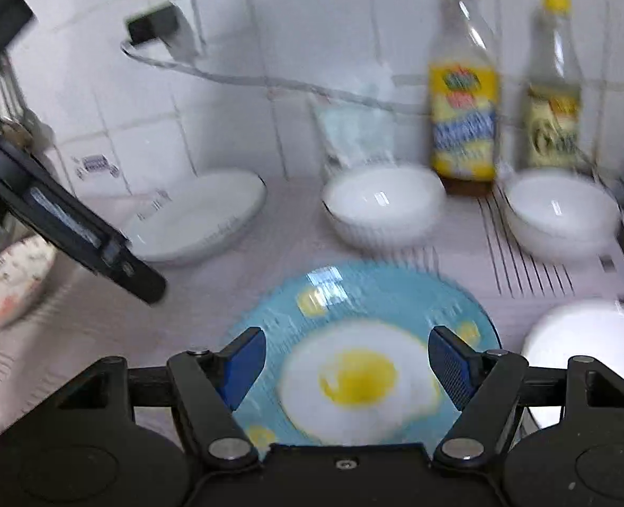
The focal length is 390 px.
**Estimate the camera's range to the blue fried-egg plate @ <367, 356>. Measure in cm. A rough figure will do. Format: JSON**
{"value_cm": 26}

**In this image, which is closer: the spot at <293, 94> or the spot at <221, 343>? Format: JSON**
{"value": "spot at <221, 343>"}

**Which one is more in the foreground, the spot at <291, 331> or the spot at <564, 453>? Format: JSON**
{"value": "spot at <564, 453>"}

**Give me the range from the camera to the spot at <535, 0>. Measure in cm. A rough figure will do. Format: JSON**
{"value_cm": 30}

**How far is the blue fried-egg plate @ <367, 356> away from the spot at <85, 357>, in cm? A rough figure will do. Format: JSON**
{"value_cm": 25}

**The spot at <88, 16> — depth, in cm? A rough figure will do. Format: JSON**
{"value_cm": 42}

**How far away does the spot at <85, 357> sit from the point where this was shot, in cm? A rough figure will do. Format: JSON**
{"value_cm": 31}

